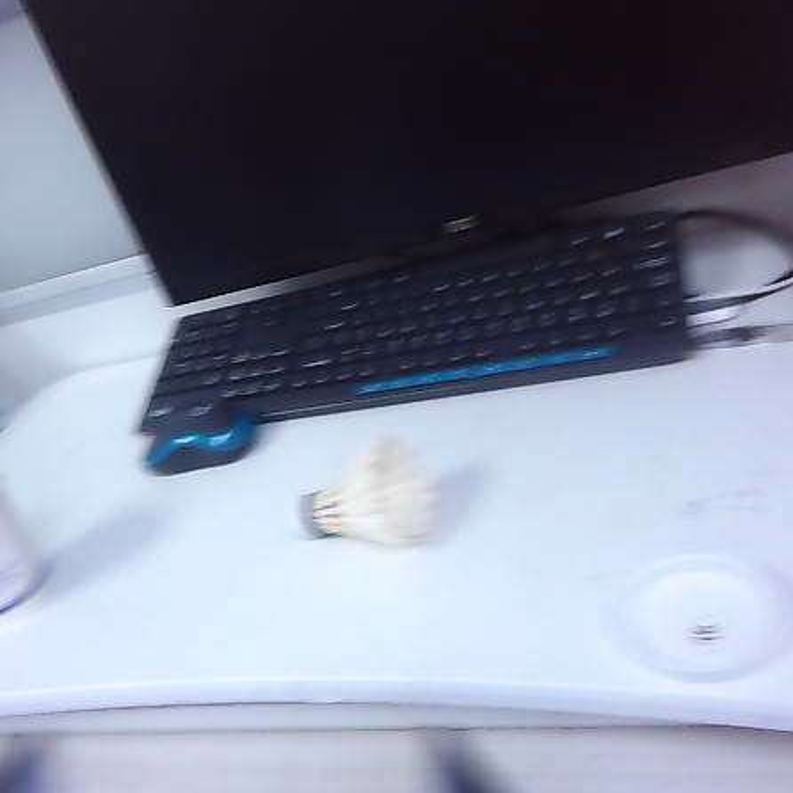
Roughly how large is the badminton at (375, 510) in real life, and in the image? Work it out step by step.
Real size: about 6.5 cm
Opposite edges: (339, 538), (427, 471)
Apparent size = sqrt((427 - 339)^2 + (538 - 471)^2) = 111 px
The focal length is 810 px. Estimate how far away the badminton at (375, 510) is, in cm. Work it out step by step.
Distance from the camera = focal length * real size / apparent size = 810 * 6.5 / 111 = 47.4 cm
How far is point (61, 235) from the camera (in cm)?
84.7
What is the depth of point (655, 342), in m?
0.521
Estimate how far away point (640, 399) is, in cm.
50.4
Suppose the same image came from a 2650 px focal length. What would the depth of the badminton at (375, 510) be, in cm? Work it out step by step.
Distance from the camera = focal length * real size / apparent size = 2650 * 6.5 / 111 = 155.2 cm
